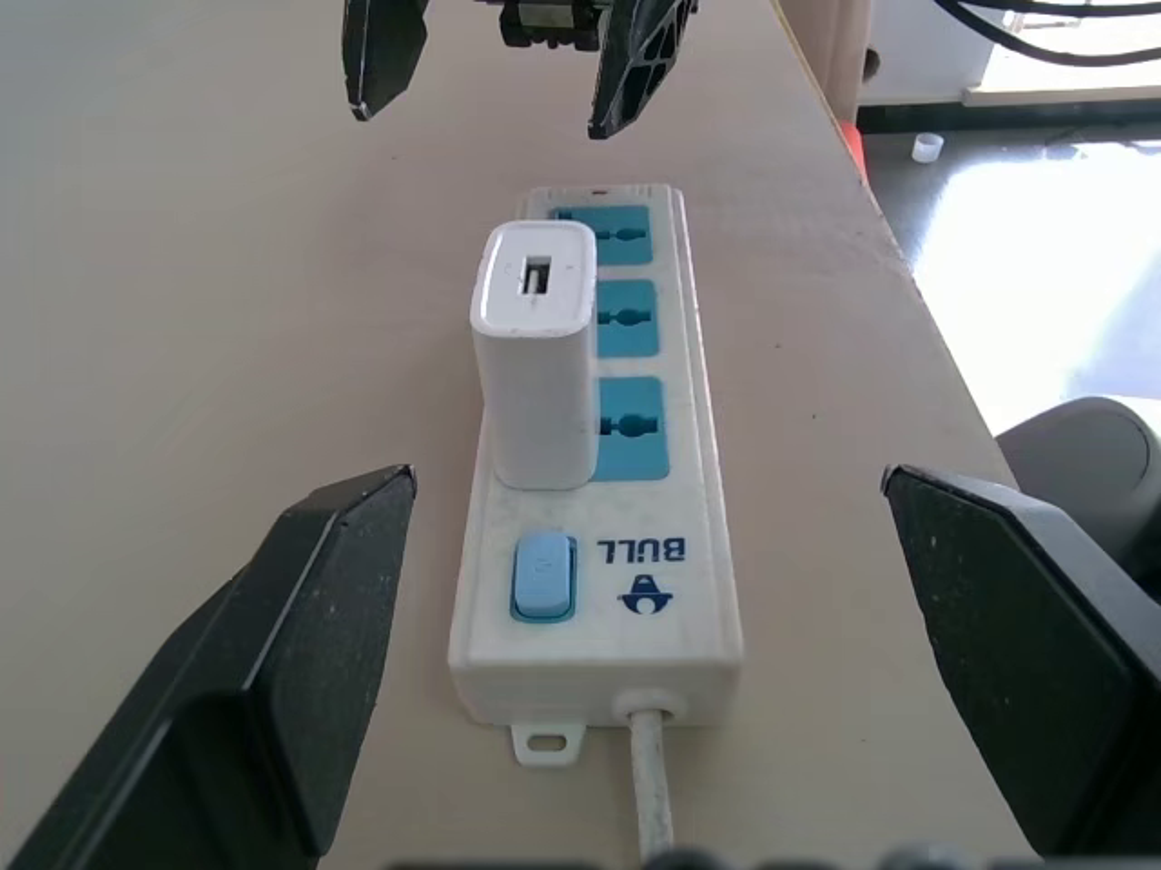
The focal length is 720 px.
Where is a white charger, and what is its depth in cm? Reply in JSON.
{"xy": [536, 372], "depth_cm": 13.2}
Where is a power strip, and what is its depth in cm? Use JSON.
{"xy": [599, 597], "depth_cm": 14.1}
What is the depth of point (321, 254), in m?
0.28
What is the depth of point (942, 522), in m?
0.09
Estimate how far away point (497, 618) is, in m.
0.14
